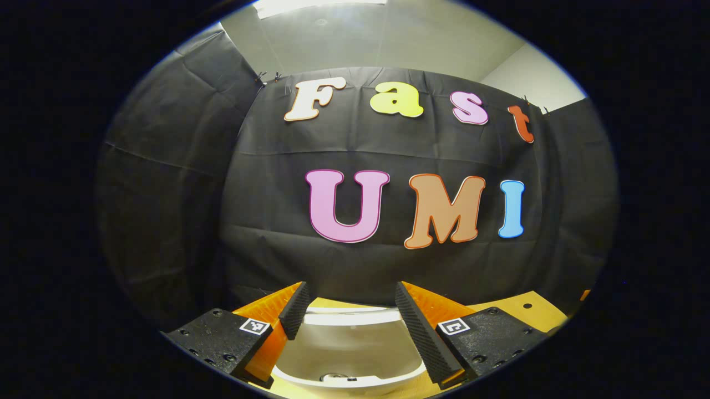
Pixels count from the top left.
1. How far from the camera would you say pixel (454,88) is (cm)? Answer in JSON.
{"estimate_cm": 55.5}
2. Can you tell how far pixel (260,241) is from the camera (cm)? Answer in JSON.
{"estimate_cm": 62.2}
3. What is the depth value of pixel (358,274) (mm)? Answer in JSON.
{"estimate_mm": 598}
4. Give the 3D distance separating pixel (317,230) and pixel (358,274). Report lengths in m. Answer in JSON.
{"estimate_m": 0.242}
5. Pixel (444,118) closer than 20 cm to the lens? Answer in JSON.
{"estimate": false}
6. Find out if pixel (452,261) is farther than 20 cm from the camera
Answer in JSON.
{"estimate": true}
